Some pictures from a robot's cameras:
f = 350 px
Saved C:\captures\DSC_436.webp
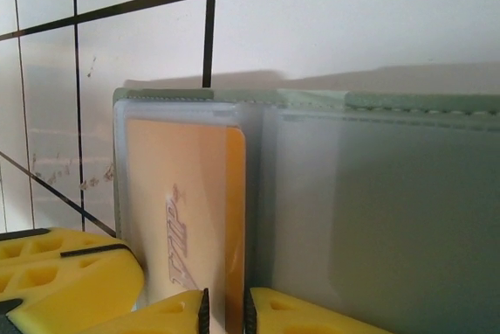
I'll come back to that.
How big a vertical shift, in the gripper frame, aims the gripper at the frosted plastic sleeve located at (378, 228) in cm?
up: 3.4 centimeters
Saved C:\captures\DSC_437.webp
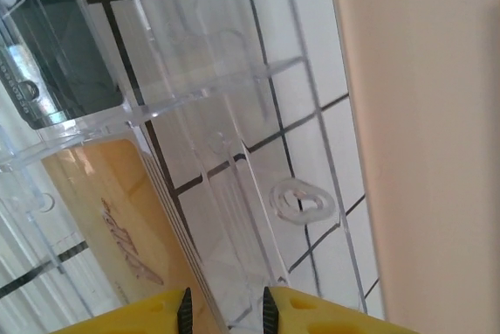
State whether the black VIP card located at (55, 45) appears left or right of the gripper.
left
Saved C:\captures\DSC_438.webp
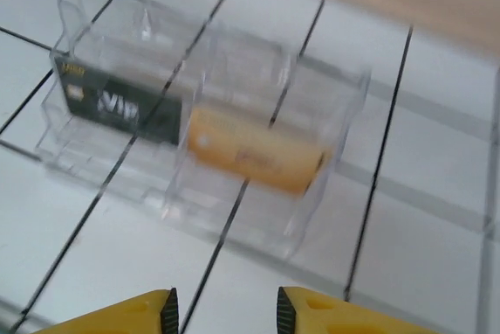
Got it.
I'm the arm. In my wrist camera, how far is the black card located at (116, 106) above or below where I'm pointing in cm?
up: 1.2 centimeters
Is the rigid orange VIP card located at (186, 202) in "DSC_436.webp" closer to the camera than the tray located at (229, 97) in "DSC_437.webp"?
yes
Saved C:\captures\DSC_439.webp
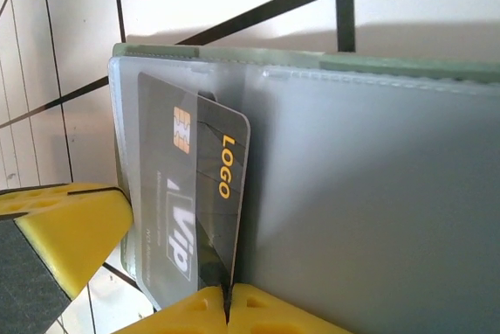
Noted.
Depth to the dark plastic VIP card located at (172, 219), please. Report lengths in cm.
10.9 centimeters
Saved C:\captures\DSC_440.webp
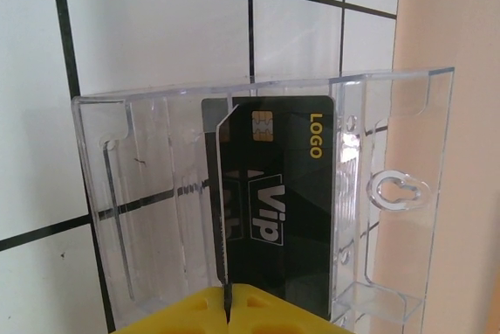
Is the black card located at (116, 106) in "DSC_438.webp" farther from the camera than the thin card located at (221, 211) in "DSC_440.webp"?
yes
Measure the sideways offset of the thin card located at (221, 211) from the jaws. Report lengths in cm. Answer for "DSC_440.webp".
left: 0.2 centimeters
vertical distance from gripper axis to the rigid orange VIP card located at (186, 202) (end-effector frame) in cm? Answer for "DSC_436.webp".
up: 2.1 centimeters
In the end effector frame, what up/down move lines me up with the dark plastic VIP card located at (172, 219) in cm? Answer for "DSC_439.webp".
up: 1.2 centimeters
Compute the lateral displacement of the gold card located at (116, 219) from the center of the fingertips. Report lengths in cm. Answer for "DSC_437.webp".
left: 3.5 centimeters
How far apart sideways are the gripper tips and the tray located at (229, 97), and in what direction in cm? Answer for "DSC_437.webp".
right: 0.3 centimeters
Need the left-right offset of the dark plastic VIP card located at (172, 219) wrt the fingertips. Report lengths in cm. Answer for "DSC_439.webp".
left: 1.7 centimeters
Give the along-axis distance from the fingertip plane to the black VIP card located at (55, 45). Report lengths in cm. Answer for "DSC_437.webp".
2.5 centimeters
